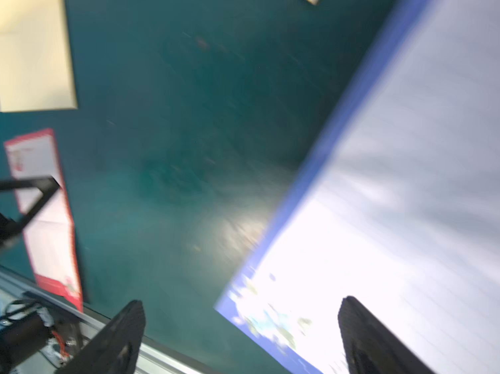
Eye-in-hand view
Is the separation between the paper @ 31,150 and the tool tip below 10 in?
no

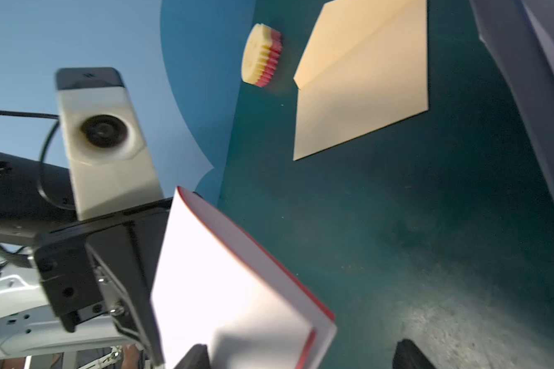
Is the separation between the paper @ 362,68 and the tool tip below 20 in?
yes

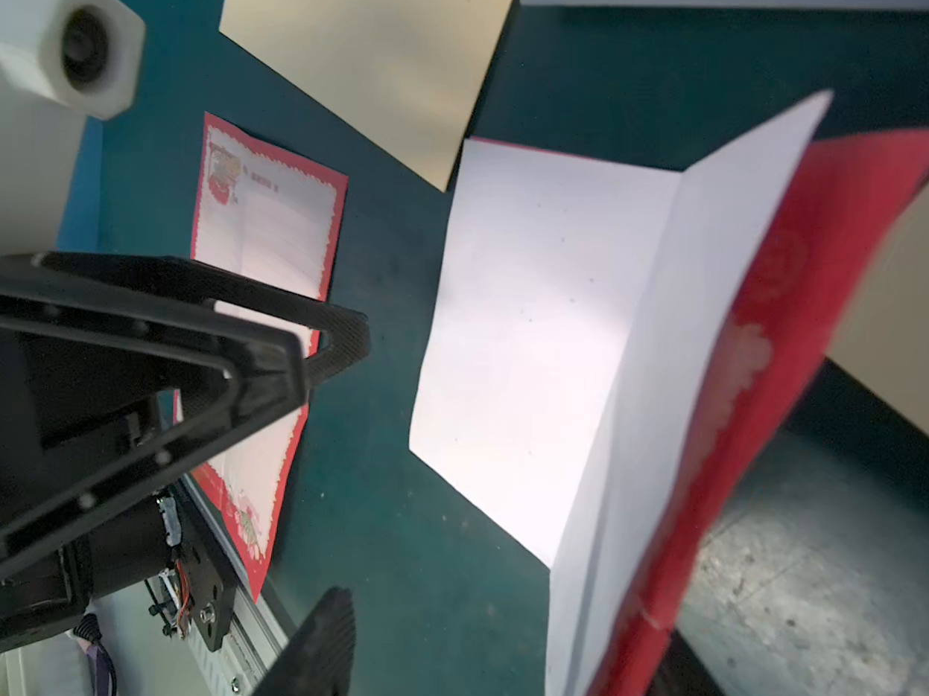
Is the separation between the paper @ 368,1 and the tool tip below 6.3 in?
no

